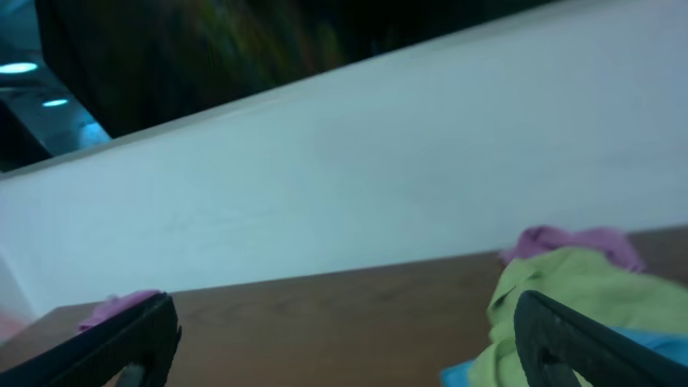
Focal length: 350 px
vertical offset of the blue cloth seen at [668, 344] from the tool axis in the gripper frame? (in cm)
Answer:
In the gripper's own frame, the vertical correction needed to align with the blue cloth seen at [668, 344] is 18.1 cm down.
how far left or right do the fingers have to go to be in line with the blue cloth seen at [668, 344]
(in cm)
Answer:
Close to 29.1 cm to the right.
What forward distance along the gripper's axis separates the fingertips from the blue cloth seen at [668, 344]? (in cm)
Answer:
Roughly 15.5 cm ahead of the tips.
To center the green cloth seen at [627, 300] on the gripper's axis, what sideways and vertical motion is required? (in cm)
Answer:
The gripper should go 30.8 cm to the right and 19.0 cm down.
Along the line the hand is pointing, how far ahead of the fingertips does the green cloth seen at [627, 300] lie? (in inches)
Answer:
Estimated 8.7 in.
